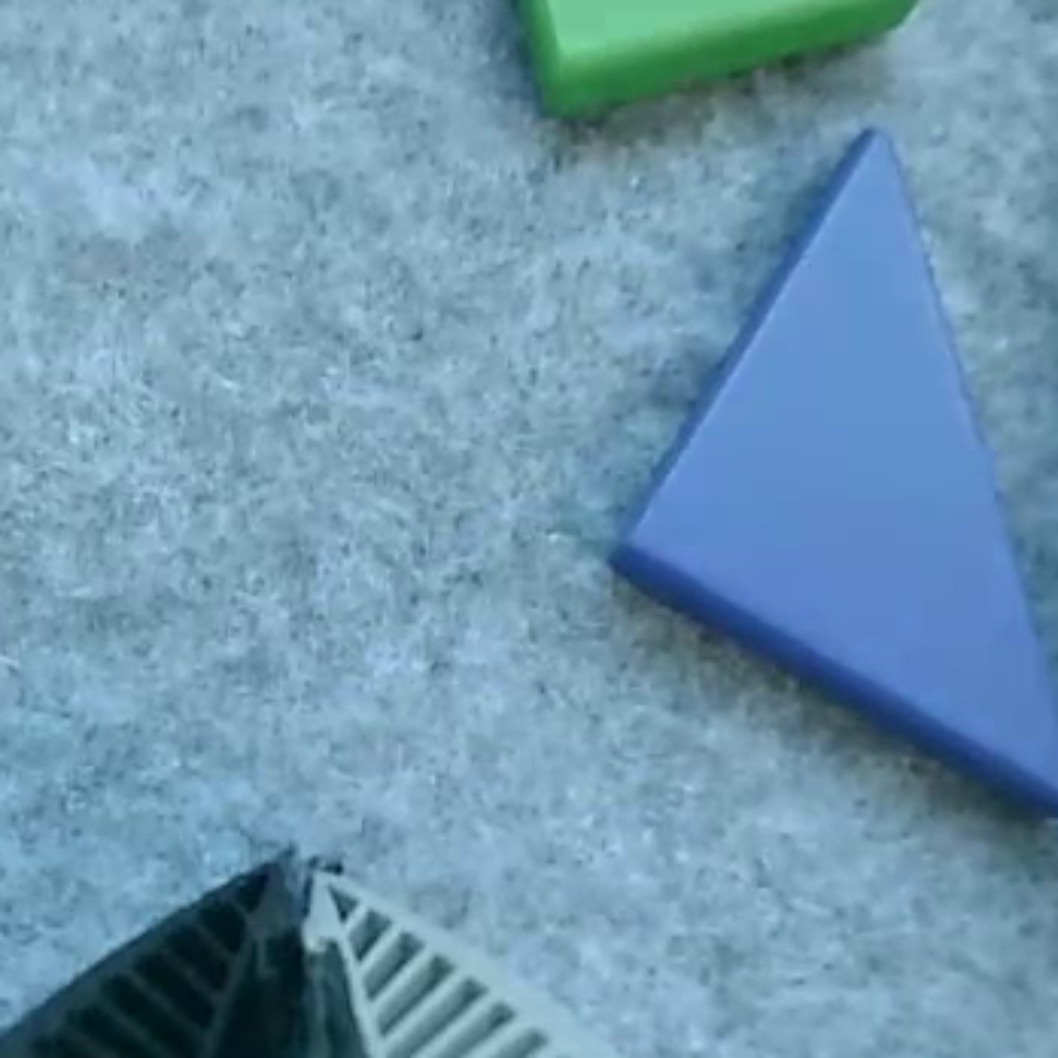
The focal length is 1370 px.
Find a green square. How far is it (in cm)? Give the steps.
Location: (700, 13)
Endpoints: (527, 41), (867, 41)
Size in pixels = 867 - 527 = 340 px
Physical size ≈ 3.2 cm
Depth = focal length × physical size / size in pixels = 1370 × 3.2 / 340 = 12.9 cm
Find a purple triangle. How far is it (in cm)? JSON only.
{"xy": [861, 481], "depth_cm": 12.1}
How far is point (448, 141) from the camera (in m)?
0.135
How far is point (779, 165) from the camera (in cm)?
13.3
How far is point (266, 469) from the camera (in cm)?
13.3
